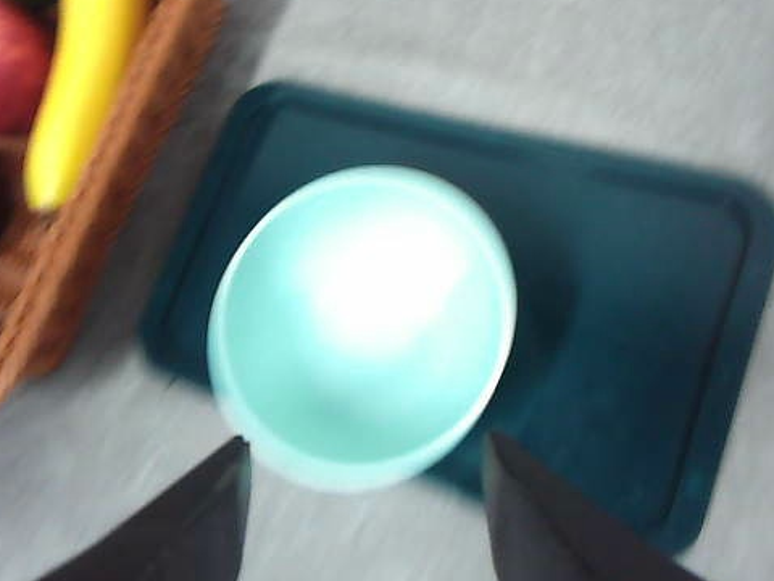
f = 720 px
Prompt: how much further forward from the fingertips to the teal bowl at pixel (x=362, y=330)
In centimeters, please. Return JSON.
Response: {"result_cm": 20.3}

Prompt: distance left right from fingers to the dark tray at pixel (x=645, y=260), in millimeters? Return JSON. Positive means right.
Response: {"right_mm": 120}

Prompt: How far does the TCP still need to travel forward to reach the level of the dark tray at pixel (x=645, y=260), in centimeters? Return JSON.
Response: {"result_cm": 18.9}

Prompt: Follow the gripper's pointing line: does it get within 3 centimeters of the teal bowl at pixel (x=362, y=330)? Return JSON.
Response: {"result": false}

